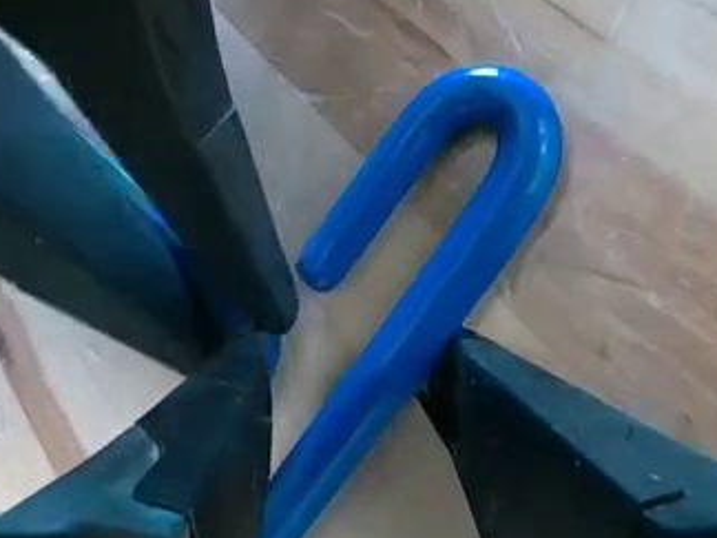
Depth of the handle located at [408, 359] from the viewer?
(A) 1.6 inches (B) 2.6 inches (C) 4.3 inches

(C)

